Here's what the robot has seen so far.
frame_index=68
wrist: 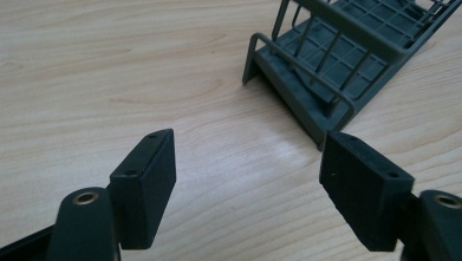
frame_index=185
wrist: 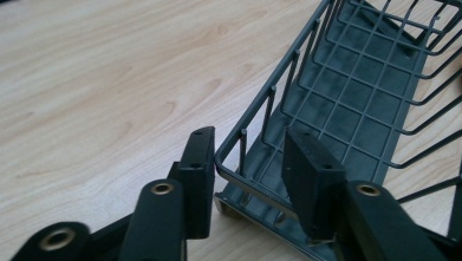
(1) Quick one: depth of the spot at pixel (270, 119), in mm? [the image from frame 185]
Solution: Approx. 220 mm.
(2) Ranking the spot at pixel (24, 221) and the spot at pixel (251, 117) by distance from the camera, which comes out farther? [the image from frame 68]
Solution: The spot at pixel (251, 117).
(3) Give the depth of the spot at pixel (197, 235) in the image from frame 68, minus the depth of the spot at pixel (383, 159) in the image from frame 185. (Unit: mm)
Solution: -29 mm.
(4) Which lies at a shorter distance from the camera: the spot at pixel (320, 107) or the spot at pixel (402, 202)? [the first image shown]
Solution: The spot at pixel (402, 202).
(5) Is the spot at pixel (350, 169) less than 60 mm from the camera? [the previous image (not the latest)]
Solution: No.
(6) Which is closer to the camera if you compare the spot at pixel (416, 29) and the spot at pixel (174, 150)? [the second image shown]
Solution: The spot at pixel (174, 150).
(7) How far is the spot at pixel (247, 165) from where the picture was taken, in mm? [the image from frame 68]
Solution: Approx. 201 mm.
